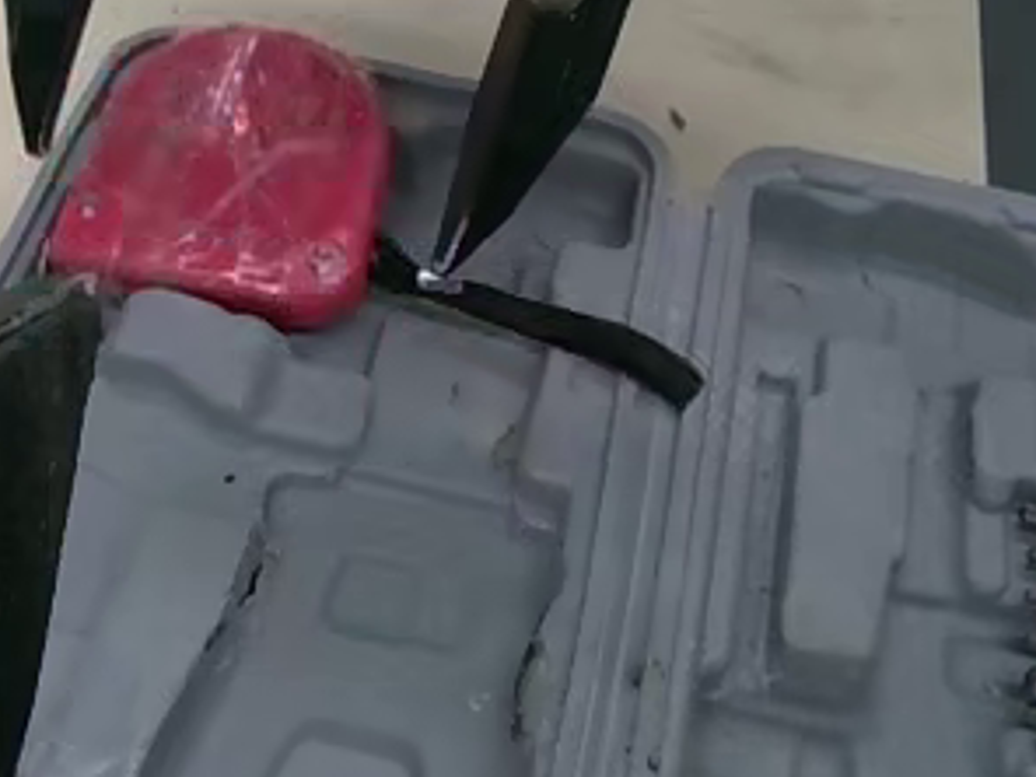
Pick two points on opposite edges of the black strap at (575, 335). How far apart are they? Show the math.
Physical span ~ 6.6 cm
Endpoints: (375, 255), (703, 387)
Span in the image = sqrt((703 - 375)**2 + (387 - 255)**2) = 354 px
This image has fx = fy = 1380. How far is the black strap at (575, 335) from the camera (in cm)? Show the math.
Depth = focal length * physical span / span in the image = 1380 * 6.6 / 354 = 25.7 cm
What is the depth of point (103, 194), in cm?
26.1
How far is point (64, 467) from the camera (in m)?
0.090
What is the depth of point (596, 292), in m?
0.262
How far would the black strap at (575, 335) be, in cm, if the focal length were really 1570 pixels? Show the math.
Depth = focal length * physical span / span in the image = 1570 * 6.6 / 354 = 29.3 cm
